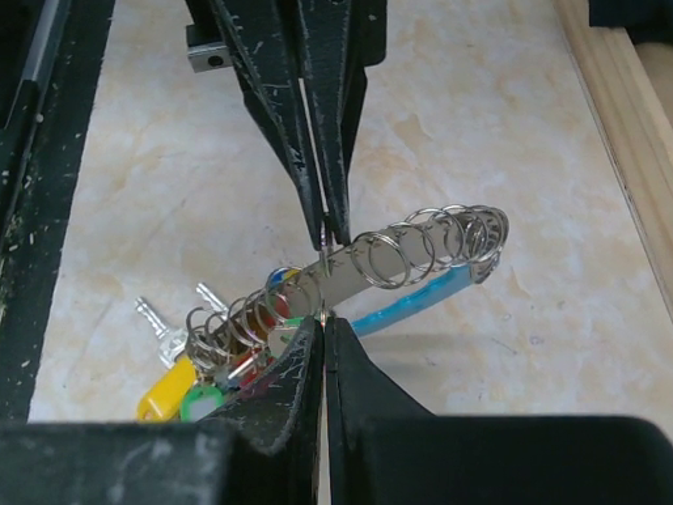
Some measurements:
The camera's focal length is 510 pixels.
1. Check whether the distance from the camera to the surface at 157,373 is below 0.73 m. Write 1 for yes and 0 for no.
1
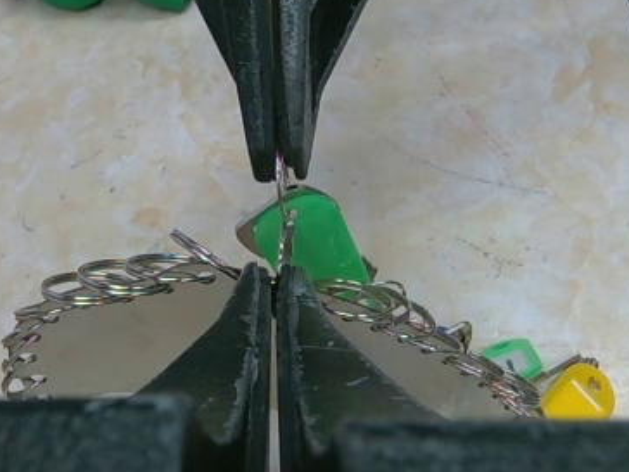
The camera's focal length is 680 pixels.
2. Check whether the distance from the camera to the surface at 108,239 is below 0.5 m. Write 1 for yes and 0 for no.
1
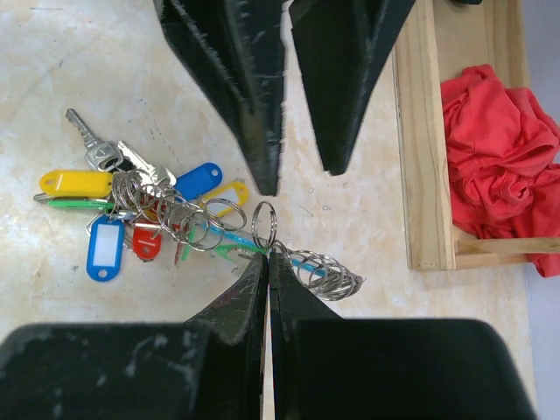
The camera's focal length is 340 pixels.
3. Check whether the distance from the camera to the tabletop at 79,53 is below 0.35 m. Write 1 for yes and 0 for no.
1
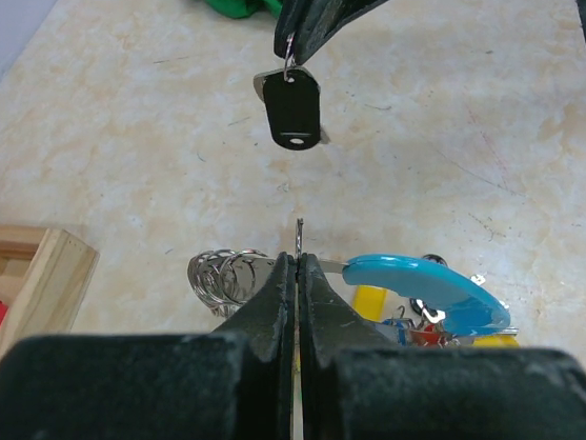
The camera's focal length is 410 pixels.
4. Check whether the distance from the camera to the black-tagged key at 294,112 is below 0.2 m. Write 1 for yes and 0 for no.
1
